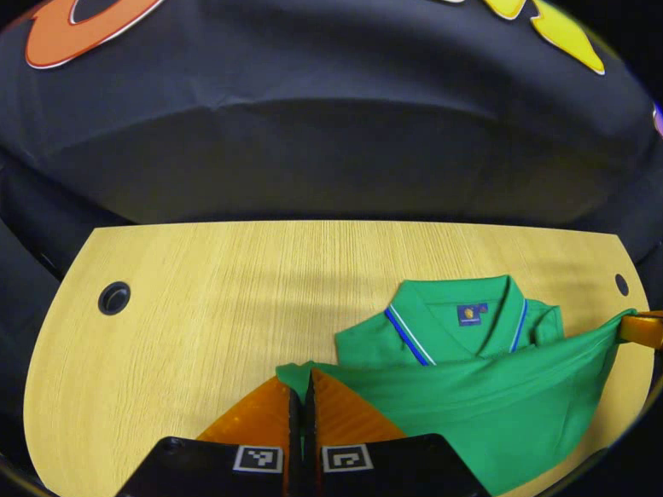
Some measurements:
Estimate the distance that separates the wooden table near (x=205, y=309) and the green polo shirt near (x=478, y=394). Give it in m. Format: JSON
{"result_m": 0.330}

What's the depth of the green polo shirt near (x=478, y=394) in this frame, in m? Format: JSON
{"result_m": 0.199}

So how far is point (x=284, y=343) from point (x=385, y=169), in m? Format: JSON
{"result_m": 0.246}

Relative to the camera, is point (x=278, y=62) farther off than the wooden table near (x=205, y=309)? Format: JSON
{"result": false}

Point (x=385, y=169) — depth, in m? Format: JSON
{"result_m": 0.285}

What distance separates point (x=284, y=343) from the camera, in m? Format: JSON
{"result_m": 0.283}

If I'm looking through this camera, how far away is point (x=284, y=109), in m? Format: JSON
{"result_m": 0.235}

How distant is point (x=336, y=214) from point (x=278, y=62), in m? Format: JSON
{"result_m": 0.215}

